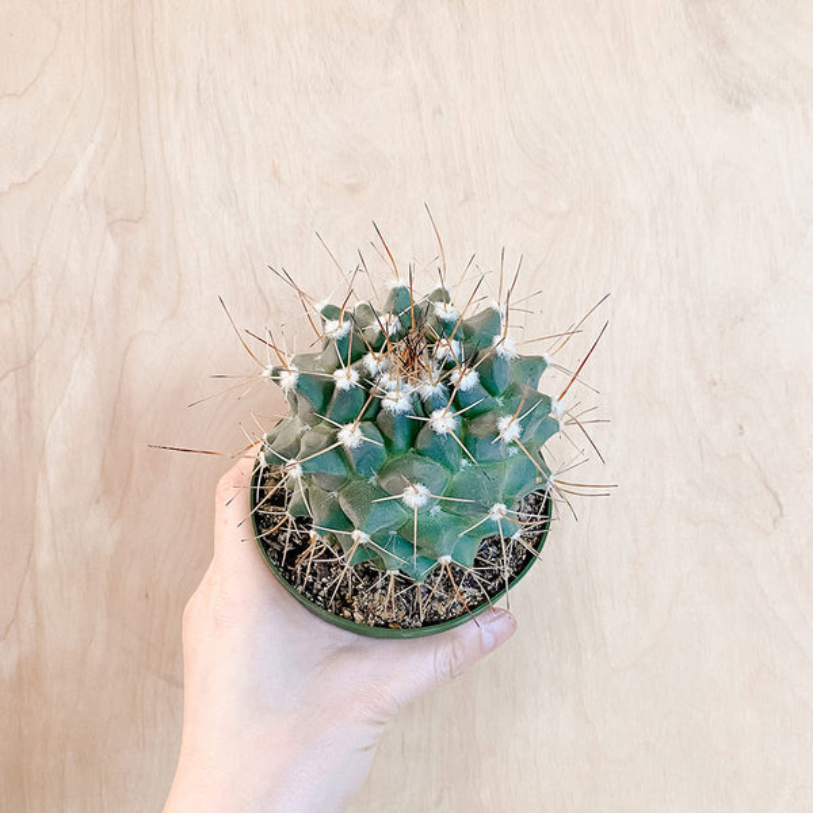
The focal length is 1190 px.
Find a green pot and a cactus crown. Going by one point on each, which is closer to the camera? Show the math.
Green pot: pixel (363, 625), depth ≈ 43.2 cm
Cactus crown: pixel (412, 430), depth ≈ 37.8 cm
Depths: 37.8 < 43.2
Closer: cactus crown
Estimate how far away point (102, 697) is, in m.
0.52
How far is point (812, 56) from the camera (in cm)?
55.9
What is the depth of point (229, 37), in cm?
55.6
